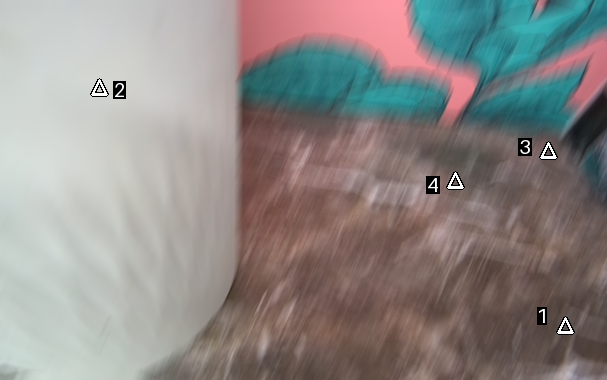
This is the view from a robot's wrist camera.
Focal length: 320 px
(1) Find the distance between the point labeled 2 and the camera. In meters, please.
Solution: 0.09
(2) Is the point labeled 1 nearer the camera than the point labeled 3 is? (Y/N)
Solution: Y.
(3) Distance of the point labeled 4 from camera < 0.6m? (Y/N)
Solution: Y.
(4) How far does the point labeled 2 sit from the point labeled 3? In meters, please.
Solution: 0.54
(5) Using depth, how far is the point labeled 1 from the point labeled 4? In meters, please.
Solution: 0.18
